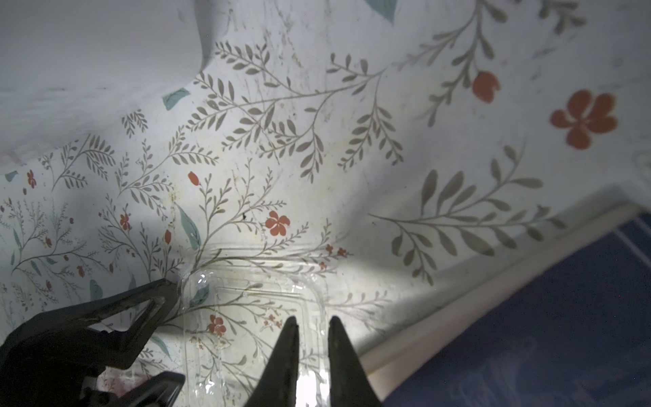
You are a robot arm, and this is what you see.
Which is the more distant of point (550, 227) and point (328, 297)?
point (328, 297)
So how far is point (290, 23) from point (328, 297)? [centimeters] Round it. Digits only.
13
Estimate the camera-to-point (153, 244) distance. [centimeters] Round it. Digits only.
17
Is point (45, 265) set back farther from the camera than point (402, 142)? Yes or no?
Yes
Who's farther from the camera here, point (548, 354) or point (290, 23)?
point (290, 23)
